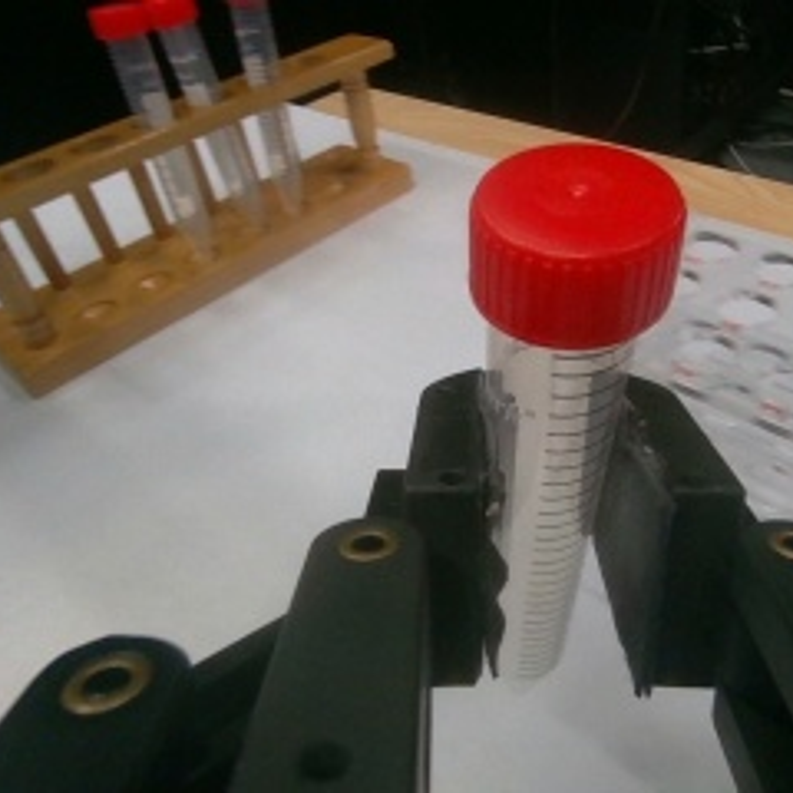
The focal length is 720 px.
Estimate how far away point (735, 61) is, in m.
1.680
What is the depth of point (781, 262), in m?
0.221
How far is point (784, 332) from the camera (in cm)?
19.6
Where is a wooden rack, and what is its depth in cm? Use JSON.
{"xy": [71, 322], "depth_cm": 33.6}
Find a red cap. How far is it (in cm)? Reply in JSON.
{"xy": [576, 213], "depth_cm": 5.5}
